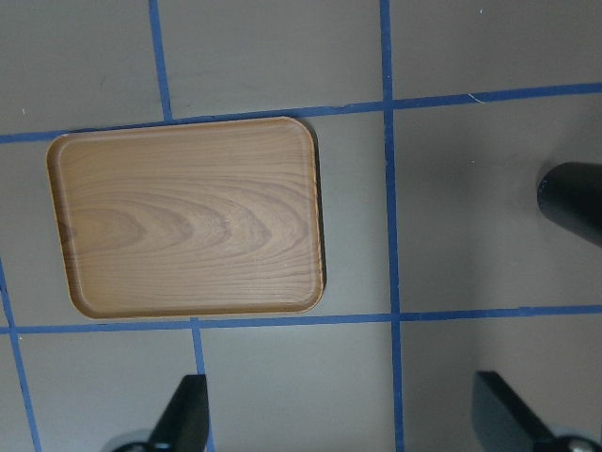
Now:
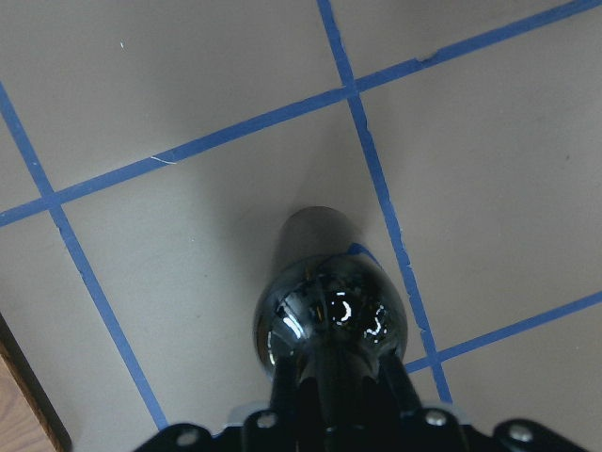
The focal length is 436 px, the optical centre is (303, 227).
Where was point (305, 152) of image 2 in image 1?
[579, 121]
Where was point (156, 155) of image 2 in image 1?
[472, 94]
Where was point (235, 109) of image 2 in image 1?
[541, 76]
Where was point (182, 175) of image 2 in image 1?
[485, 113]
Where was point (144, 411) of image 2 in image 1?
[385, 278]
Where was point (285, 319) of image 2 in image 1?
out of view
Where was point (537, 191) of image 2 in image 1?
out of view
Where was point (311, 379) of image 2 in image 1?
moved
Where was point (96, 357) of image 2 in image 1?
[369, 227]
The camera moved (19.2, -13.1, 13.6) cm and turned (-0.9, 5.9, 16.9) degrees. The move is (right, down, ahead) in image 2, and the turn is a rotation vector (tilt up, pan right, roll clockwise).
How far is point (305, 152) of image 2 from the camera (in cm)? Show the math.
Same point in image 1: (579, 121)
Lens distortion: small
With the camera's turn undone = (579, 121) rotated by (0.9, -5.9, -16.9) degrees = (481, 54)
Parallax in x = 481 - 305 = 176 px
Pixels from centre = 481 - 303 = 178 px
Depth = (focal length · move right - pixels from centre · move ahead) / parallax = (436 · 19.2 - 178 · 13.6) / 176 = (8371.2 - 2420.8) / 176 = 5950.4 / 176 = 33.8 cm
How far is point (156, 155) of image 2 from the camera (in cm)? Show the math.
Same point in image 1: (472, 94)
Lens distortion: small
With the camera's turn undone = (472, 94) rotated by (0.9, -5.9, -16.9) degrees = (378, 54)
Parallax in x = 378 - 156 = 222 px
Pixels from centre = 378 - 303 = 75 px
Depth = (focal length · move right - pixels from centre · move ahead) / parallax = (436 · 19.2 - 75 · 13.6) / 222 = (8371.2 - 1020) / 222 = 7351.2 / 222 = 33.1 cm
